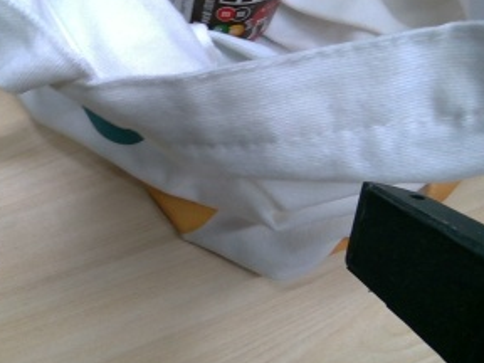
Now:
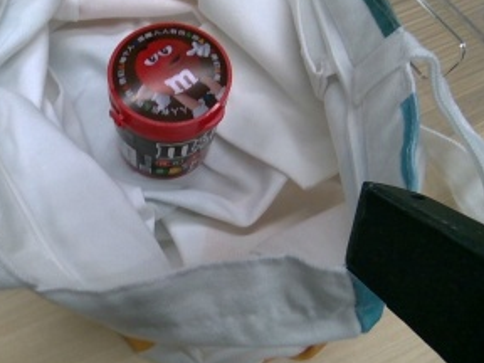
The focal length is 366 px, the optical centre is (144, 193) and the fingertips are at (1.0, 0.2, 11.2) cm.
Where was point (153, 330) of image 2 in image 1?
[239, 150]
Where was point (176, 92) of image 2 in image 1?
out of view
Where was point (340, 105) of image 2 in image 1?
out of view
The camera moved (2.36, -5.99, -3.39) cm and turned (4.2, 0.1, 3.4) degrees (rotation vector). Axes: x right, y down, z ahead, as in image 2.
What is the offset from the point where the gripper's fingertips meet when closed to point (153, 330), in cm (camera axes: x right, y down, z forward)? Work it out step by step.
Same point in image 1: (239, 150)
Lens distortion: small
Without the rotation = (239, 150) rotated by (-4.2, -0.1, -3.4) degrees = (236, 172)
Disparity in y = 172 - 330 = -158 px
Pixels from centre = 172 - 193 = -21 px
Depth = (focal length × move down - pixels from centre × move ahead) / disparity = (366 × (-5.99) - (-21) × (-3.39)) / (-158) = (-2192.34 - 71.19) / (-158) = -2263.53 / (-158) = 14.3 cm
Right of the camera = (x - centre x) × depth / focal length = (153 - 144) × 14.3 / 366 = 0.4 cm
Down from the camera = (y - centre y) × depth / focal length = (330 - 193) × 14.3 / 366 = 5.4 cm
From the fingertips = (right, down, depth) - fingertips = (0.4, 5.4, 14.3) - (1.0, 0.2, 11.2) = (-0.6, 5.2, 3.1) cm
Between the fingers? no
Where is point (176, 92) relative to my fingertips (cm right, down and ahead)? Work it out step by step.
Same point in image 1: out of view, so can't triangulate
Depth by eye ≈ 18.1 cm
Right of the camera = (x - centre x) × depth / focal length = (176 - 144) × 18.1 / 366 = 1.6 cm
Down from the camera = (y - centre y) × depth / focal length = (92 - 193) × 18.1 / 366 = -5.0 cm
From the fingertips = (right, down, depth) - fingertips = (1.6, -5.0, 18.1) - (1.0, 0.2, 11.2) = (0.6, -5.2, 6.9) cm
Between the fingers? no
